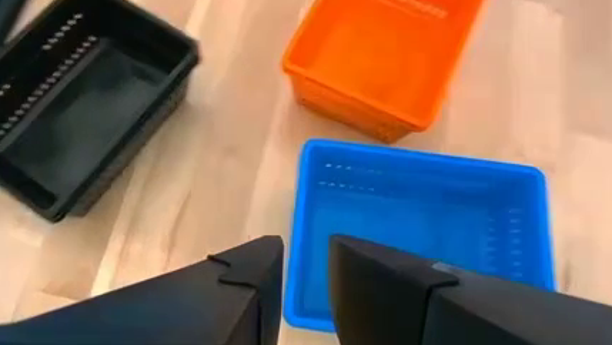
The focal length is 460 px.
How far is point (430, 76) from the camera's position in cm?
38.6

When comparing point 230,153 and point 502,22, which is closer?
point 230,153

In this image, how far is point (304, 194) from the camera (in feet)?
0.974

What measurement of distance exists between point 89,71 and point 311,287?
24.8 centimetres

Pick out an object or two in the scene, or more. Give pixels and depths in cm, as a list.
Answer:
- black basket [70,93]: 35.6 cm

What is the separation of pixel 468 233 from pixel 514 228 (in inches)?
1.29

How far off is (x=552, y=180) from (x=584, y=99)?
8.8 cm

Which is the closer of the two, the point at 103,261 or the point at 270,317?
the point at 270,317

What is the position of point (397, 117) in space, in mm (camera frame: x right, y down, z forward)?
(61, -37, 322)

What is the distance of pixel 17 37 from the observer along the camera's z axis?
0.309 m

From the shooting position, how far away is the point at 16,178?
30.7cm

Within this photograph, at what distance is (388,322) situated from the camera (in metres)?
0.070

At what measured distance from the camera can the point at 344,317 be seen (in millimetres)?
90

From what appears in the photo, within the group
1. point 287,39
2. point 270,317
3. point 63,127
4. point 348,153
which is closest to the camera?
point 270,317

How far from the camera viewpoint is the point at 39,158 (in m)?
0.334

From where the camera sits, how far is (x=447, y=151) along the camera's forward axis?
0.380 meters

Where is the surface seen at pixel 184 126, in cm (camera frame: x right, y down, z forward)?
(-9.8, -3.7, 36.3)

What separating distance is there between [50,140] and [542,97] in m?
0.405
